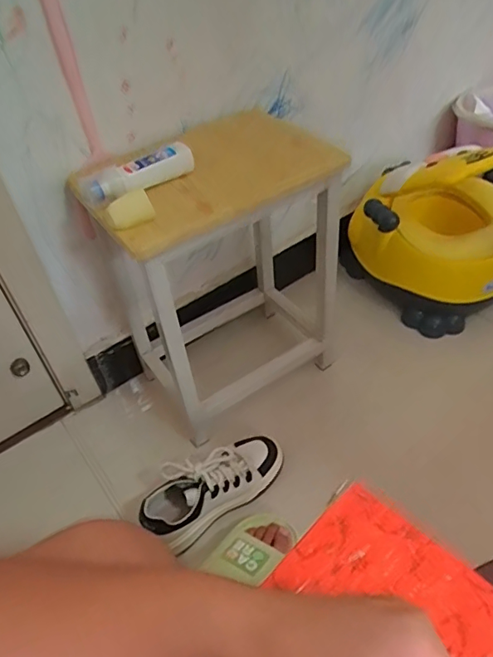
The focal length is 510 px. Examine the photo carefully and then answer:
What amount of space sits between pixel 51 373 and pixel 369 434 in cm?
63.4

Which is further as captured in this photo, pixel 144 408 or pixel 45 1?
pixel 144 408

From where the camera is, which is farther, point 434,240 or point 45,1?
point 434,240

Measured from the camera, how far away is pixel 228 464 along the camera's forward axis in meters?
0.803

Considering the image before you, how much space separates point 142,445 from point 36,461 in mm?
198

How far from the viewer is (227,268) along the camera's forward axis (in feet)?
3.400

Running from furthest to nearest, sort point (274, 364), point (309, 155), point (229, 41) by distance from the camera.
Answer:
point (274, 364) > point (229, 41) > point (309, 155)

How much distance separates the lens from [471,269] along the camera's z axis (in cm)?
98.5

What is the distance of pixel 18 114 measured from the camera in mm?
552

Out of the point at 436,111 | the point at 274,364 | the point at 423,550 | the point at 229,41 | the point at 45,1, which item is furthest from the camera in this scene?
the point at 436,111

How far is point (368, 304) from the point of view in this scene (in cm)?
103.8

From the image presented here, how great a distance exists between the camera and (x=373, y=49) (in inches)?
37.83

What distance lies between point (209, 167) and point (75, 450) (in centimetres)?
60.0

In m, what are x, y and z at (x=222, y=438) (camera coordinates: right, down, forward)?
(-0.042, 0.198, 0.924)

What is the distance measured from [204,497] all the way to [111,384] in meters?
0.354

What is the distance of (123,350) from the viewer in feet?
3.189

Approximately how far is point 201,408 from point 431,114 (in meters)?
0.849

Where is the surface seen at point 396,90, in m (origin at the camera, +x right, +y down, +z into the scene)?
(0.309, -0.491, 1.061)

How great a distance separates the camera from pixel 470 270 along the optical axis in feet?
3.233

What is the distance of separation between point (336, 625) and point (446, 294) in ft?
2.923

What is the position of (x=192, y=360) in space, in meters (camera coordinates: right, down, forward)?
(-0.111, 0.067, 1.071)

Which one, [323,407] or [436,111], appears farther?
[436,111]

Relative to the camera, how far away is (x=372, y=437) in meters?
1.053
